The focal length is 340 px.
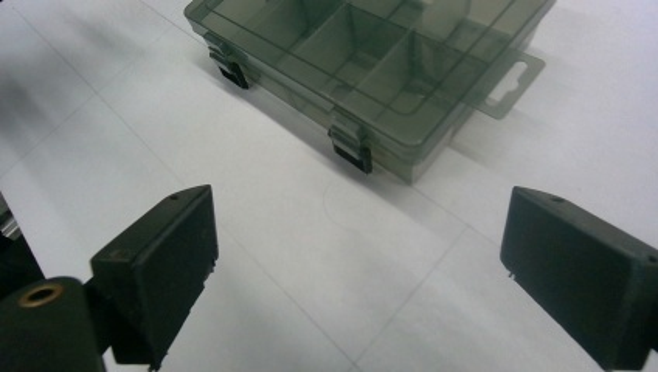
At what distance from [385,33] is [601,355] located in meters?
0.191

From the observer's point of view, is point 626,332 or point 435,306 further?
point 435,306

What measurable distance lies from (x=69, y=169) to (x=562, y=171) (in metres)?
0.345

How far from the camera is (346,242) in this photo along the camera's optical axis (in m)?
0.194

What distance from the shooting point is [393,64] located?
195 mm

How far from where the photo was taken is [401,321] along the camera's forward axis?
171 mm

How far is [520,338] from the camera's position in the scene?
15.7 cm

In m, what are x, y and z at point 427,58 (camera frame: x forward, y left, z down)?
(0.197, -0.058, -0.075)

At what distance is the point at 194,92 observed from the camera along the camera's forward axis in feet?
0.883

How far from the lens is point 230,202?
22.2 cm

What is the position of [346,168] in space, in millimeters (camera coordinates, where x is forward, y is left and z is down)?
(212, -12, -11)

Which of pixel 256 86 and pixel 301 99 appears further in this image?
pixel 256 86

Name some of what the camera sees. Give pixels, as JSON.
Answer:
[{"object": "box", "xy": [373, 62]}]

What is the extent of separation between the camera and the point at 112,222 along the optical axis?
0.238 metres

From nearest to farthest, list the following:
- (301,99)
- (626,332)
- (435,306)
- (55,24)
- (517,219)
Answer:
(626,332) → (517,219) → (435,306) → (301,99) → (55,24)

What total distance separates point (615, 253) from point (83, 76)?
0.390 m

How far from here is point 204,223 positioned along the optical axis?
3.40 inches

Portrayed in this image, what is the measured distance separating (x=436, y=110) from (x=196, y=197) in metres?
0.119
